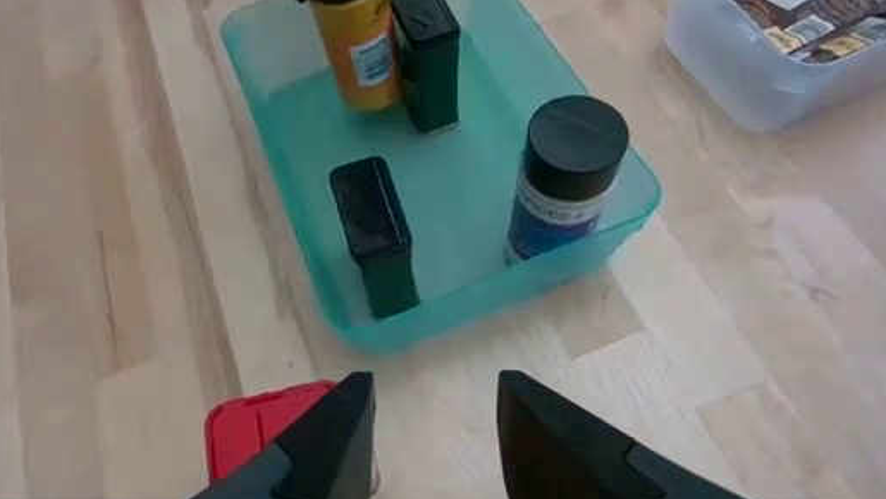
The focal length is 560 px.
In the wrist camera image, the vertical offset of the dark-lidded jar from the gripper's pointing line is thirty-six millimetres up.
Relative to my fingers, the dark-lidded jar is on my right.
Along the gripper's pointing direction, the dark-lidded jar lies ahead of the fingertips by one hundred sixty-one millimetres.
